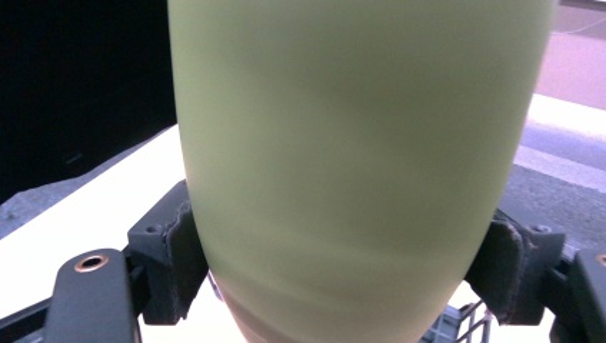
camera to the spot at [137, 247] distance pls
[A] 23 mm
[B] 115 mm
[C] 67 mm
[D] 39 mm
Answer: C
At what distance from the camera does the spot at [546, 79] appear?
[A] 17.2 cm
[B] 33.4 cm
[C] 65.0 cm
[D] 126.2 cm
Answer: D
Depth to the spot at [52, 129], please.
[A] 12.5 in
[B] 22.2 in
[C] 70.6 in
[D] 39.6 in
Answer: D
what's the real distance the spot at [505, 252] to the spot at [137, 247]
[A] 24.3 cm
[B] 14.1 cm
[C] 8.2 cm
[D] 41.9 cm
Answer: C
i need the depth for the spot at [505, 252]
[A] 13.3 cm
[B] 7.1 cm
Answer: B
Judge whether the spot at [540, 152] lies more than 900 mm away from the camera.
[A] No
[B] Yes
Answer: B
